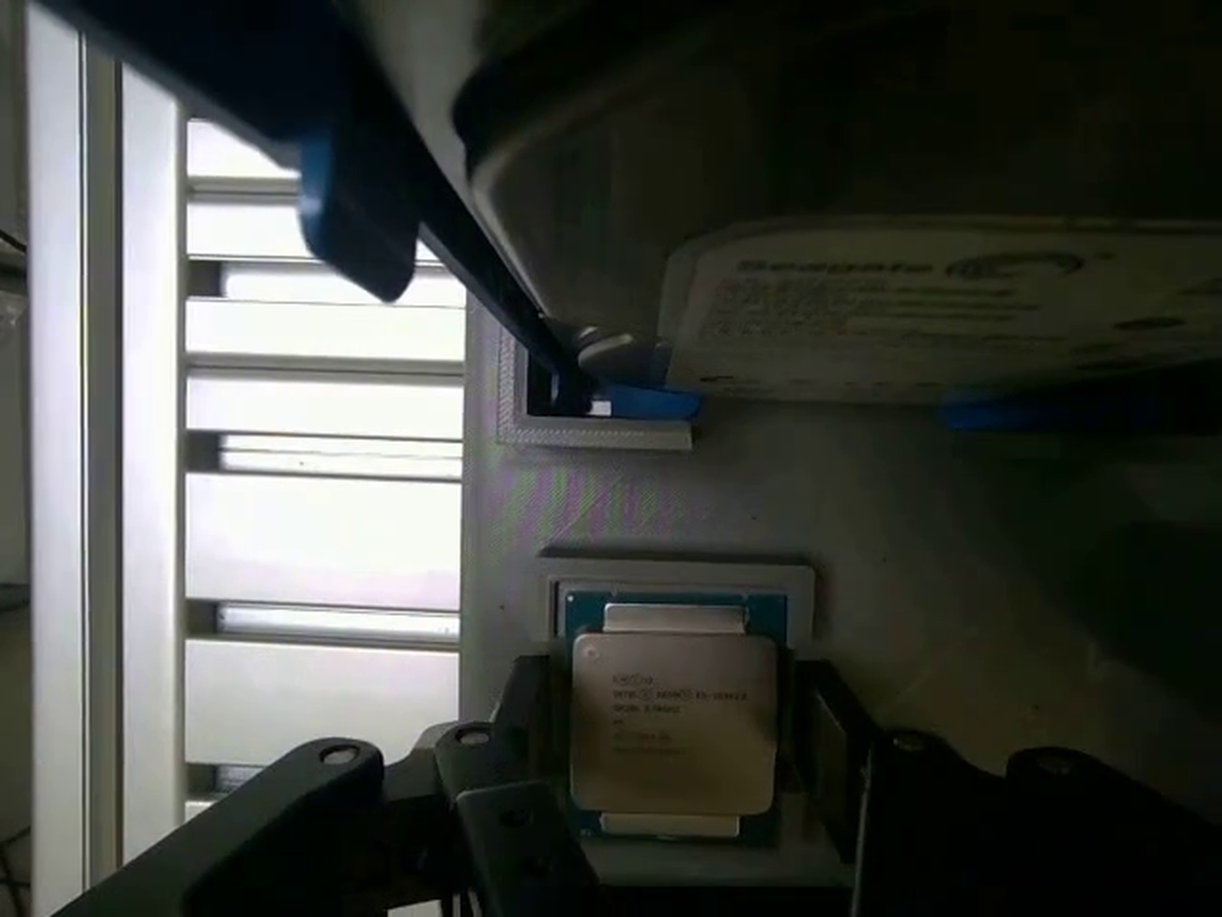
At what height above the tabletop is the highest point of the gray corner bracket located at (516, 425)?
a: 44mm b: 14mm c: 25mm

a

